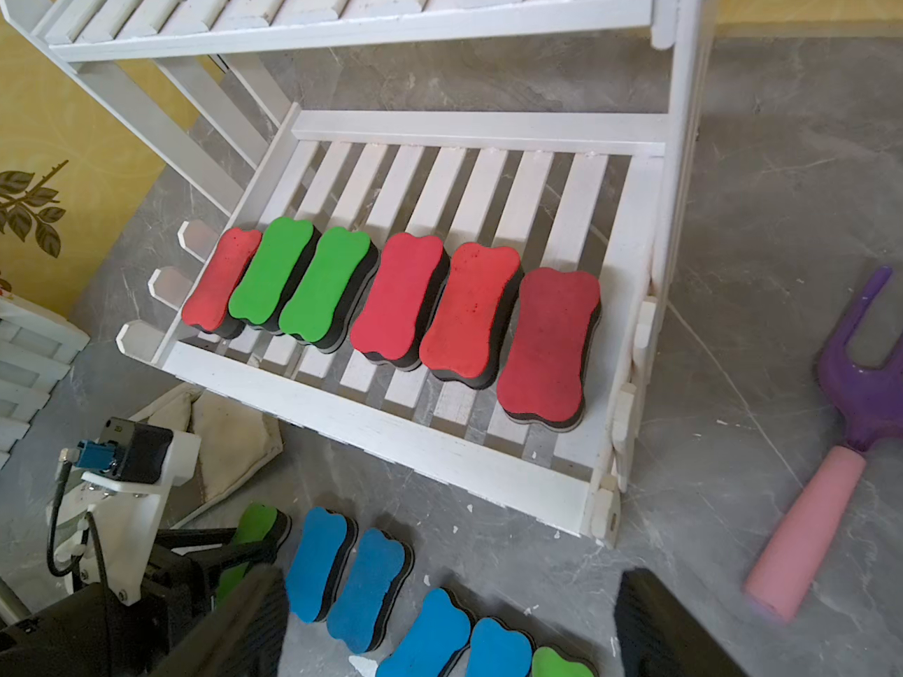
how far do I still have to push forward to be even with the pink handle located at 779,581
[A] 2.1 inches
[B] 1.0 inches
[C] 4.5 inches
C

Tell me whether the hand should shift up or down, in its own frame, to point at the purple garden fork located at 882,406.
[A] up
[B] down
B

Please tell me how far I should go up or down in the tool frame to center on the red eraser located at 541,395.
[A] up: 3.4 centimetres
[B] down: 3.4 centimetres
B

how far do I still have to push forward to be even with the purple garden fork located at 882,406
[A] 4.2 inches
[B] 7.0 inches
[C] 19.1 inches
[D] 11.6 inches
B

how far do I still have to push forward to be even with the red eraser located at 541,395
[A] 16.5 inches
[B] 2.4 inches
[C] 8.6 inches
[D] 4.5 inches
D

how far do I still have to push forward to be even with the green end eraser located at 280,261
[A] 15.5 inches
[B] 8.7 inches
B

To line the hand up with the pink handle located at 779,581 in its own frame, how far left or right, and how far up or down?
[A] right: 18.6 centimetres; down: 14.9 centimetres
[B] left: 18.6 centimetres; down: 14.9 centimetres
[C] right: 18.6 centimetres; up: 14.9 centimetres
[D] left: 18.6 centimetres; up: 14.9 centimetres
A

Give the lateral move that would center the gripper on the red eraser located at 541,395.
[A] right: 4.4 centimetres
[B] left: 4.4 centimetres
A

